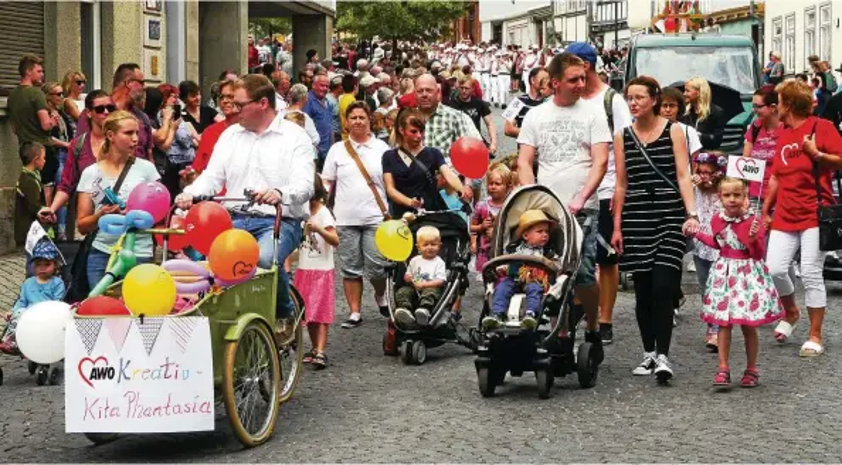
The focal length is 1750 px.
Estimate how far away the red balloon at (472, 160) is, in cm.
1303.1
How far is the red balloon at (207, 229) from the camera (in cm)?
932.0
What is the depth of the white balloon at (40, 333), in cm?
871.9
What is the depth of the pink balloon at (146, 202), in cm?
981.2
